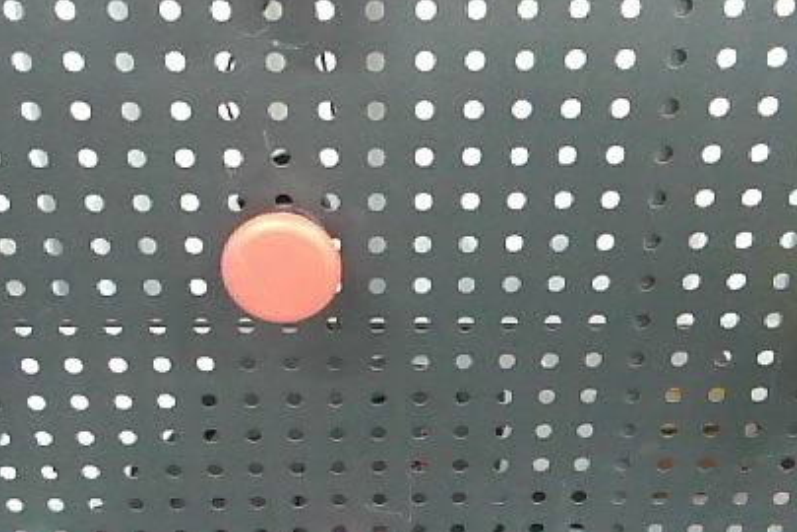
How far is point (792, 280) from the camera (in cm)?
34.4
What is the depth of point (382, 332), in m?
0.350
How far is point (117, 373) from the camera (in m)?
0.355
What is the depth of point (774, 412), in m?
0.368
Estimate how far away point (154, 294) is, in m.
0.341
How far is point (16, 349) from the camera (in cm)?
35.0
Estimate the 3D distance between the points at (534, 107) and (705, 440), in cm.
15.0
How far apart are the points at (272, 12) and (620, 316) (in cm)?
15.9
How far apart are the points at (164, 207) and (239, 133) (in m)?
0.037
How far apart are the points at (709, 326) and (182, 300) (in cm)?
18.9
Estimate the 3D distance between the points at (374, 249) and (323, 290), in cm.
2.9
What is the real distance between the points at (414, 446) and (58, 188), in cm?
15.9
